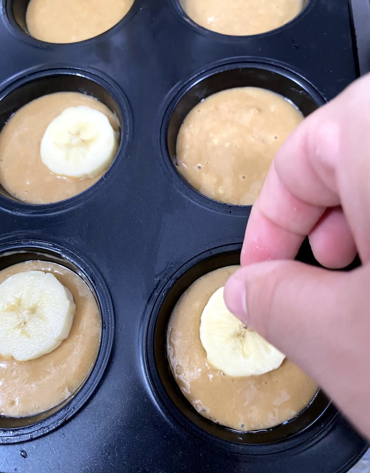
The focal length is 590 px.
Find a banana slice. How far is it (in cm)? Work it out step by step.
Pixel: (234, 342)
Edges: (203, 311), (266, 372)
Span in the image = √((266 − 203)² + (372 − 311)²) = 88 px
Real span ≈ 3.1 cm
Depth = focal length × real span / span in the image = 590 × 3.1 / 88 = 20.8 cm
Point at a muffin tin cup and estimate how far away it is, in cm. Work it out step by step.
Pixel: (185, 412)
Edges: (153, 294), (301, 470)
Span in the image = √((301 − 153)² + (470 − 294)²) = 230 px
Real span ≈ 7.9 cm
Depth = focal length × real span / span in the image = 590 × 7.9 / 230 = 20.3 cm
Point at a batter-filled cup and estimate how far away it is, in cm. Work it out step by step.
Pixel: (222, 386)
Edges: (174, 308), (280, 423)
Span in the image = √((280 − 174)² + (423 − 308)²) = 156 px
Real span ≈ 5.6 cm
Depth = focal length × real span / span in the image = 590 × 5.6 / 156 = 21.2 cm
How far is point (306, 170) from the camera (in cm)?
17.5
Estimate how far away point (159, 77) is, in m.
0.250
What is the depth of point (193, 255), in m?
0.218
